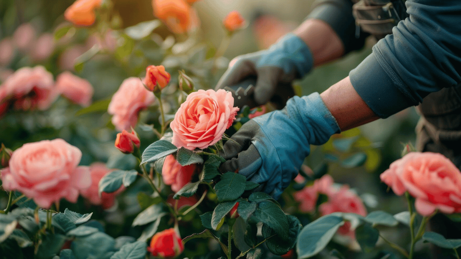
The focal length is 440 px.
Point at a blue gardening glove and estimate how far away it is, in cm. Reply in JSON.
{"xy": [279, 142], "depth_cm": 56.3}
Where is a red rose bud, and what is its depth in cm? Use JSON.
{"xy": [166, 244], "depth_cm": 54.7}
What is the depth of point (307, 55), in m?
0.783
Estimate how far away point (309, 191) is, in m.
0.793
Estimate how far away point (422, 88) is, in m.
0.544
